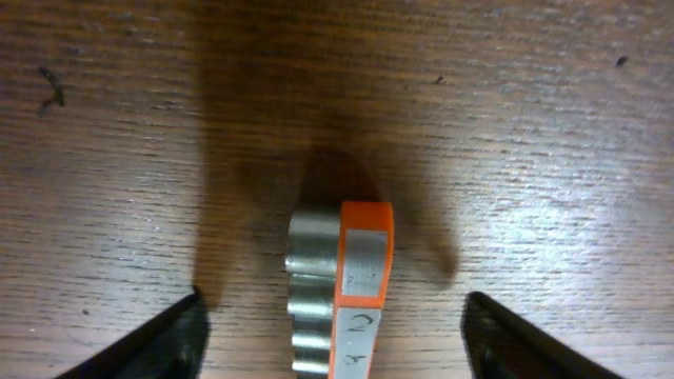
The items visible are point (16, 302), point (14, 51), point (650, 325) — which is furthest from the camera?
point (650, 325)

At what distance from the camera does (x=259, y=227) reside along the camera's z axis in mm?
88

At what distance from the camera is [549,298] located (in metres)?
0.110

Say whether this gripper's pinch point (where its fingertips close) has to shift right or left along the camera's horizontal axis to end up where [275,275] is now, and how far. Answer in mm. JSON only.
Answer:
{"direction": "left", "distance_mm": 17}

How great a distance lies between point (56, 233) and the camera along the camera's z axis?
0.086 m

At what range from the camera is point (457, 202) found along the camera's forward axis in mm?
88

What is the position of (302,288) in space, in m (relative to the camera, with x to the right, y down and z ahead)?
(-0.008, 0.023, 0.078)

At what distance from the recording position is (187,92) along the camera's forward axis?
6.9 cm

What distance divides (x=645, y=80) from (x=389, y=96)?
0.056 metres

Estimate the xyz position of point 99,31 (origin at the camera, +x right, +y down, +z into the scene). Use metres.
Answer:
(-0.045, -0.029, 0.063)

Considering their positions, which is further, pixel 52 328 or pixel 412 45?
pixel 52 328

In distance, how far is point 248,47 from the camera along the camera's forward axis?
66mm

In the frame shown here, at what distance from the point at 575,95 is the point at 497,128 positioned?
0.058 feet

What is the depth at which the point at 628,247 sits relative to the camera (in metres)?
0.100

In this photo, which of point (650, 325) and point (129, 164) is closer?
point (129, 164)

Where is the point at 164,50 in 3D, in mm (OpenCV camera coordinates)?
(-34, -27, 65)

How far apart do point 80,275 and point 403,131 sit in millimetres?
95

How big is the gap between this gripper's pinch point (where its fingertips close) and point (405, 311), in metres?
0.026

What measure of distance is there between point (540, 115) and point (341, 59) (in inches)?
1.83

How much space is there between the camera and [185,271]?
0.311ft

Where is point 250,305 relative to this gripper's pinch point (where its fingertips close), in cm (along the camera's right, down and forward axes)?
(-2.6, 0.2, 0.8)

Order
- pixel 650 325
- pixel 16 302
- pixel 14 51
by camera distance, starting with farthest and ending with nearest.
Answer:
pixel 650 325, pixel 16 302, pixel 14 51

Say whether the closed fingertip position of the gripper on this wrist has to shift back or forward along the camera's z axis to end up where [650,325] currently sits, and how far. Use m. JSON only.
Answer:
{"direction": "forward", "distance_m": 0.026}

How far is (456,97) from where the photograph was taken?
73mm

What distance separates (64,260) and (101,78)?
0.054 m

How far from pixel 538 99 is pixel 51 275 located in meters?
0.132
